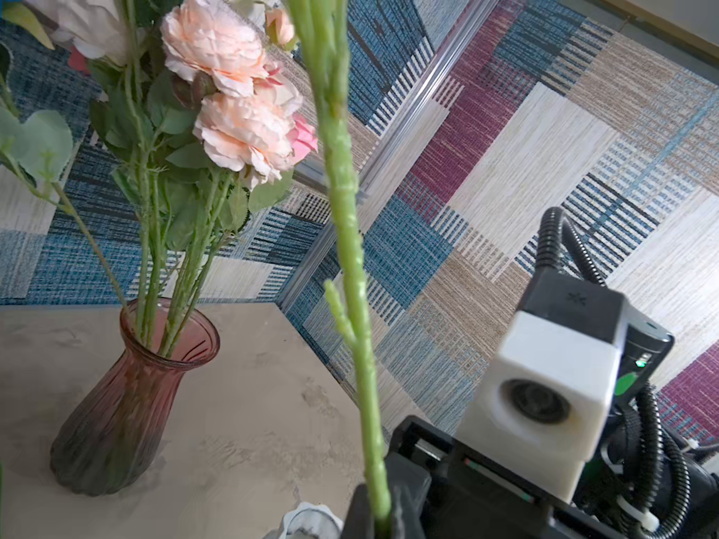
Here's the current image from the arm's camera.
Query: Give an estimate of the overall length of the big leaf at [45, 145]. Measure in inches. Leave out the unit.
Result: 1.6
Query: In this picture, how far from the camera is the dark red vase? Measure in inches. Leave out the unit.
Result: 15.1
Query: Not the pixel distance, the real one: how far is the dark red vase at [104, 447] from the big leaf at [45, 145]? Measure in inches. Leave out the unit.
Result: 12.2
